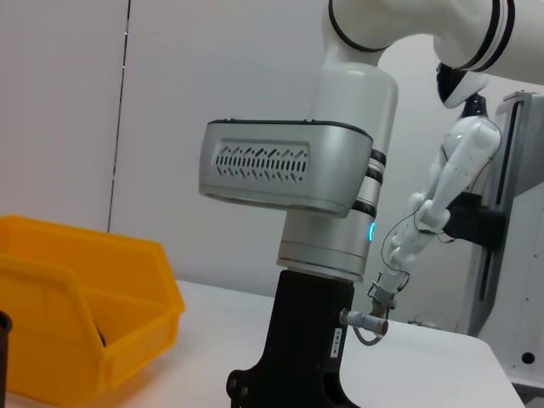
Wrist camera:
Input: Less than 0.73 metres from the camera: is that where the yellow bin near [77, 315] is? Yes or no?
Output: Yes.
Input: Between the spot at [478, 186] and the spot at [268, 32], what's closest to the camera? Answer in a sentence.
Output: Of the spot at [478, 186] and the spot at [268, 32], the camera is closer to the spot at [268, 32].
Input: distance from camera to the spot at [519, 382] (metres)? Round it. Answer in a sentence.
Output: The spot at [519, 382] is at a depth of 1.8 metres.
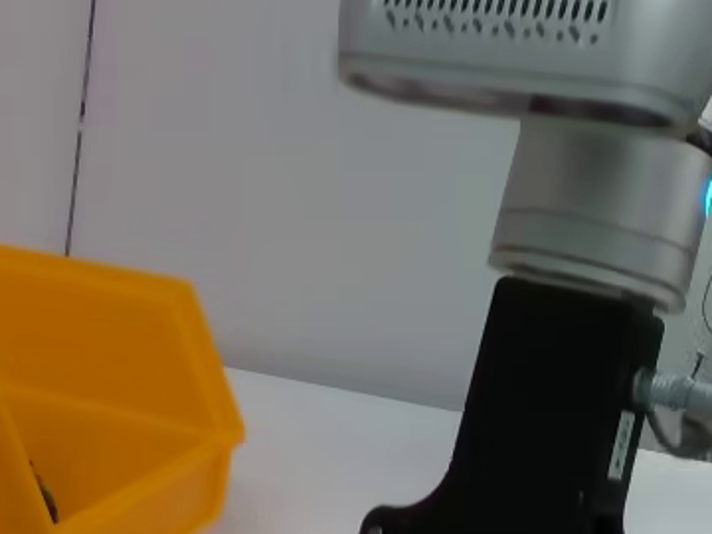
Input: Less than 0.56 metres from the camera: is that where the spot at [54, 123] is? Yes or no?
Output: No.
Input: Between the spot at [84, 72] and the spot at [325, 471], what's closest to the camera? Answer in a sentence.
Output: Of the spot at [84, 72] and the spot at [325, 471], the camera is closer to the spot at [325, 471].
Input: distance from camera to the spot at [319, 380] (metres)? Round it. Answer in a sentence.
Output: The spot at [319, 380] is at a depth of 0.8 metres.
